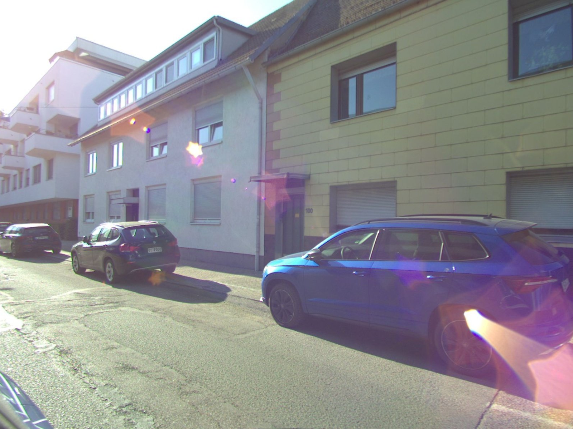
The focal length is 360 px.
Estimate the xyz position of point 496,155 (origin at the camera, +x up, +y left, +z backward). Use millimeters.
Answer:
(1023, -3729, -6250)

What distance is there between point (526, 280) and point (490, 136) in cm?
380

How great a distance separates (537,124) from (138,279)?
9161mm

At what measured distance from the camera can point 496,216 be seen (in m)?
6.24

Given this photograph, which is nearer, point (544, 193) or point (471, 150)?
point (544, 193)

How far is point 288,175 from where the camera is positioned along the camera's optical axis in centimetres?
987

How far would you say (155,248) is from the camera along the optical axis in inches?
376

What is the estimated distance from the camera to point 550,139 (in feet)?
18.8

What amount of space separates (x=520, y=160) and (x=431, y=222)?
73.0 inches

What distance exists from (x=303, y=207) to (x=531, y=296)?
6936mm

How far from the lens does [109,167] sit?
64.4 ft

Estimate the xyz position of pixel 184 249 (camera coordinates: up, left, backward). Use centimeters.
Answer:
(-129, 382, -1352)

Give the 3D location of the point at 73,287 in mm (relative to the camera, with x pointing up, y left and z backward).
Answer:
(-2109, 6296, -10736)

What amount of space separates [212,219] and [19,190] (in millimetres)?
33138

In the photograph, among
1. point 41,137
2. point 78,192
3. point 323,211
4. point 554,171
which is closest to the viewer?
point 554,171

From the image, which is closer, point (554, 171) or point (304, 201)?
point (554, 171)

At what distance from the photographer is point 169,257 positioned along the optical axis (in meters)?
9.79

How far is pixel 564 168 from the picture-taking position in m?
5.59

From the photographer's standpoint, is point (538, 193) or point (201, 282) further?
point (201, 282)

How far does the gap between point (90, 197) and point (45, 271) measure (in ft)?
24.6

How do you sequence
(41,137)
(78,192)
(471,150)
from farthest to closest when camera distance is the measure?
(41,137), (78,192), (471,150)

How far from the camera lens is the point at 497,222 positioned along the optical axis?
6.25m

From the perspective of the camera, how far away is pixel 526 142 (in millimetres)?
5964
